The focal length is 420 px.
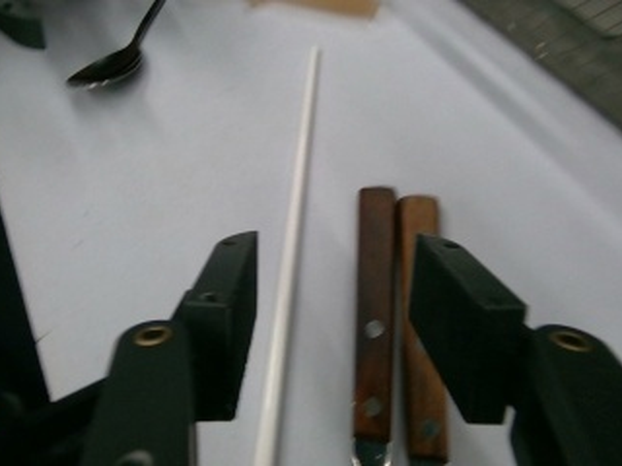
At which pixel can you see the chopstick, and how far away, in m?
(286,272), 0.177 m

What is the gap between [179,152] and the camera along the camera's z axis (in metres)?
0.21

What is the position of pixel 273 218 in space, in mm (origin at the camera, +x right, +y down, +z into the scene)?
(-17, -7, 189)

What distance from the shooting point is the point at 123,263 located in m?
0.19

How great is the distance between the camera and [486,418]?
74 mm

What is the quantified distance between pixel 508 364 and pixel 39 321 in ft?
0.62

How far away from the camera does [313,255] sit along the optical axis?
17.9 cm

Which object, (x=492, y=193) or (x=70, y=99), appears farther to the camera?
(x=70, y=99)

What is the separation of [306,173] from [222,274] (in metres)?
0.12

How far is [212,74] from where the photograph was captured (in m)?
0.23

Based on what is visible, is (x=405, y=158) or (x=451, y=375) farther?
(x=405, y=158)

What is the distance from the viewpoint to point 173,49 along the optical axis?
0.25 m

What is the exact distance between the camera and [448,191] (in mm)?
185

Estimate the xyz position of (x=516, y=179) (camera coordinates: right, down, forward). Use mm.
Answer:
(87, -23, 183)

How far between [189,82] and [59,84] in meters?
0.09

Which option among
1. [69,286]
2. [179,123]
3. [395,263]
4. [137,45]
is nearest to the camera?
[395,263]

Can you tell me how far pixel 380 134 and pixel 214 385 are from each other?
0.510 ft

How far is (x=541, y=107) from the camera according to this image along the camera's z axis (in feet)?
0.65
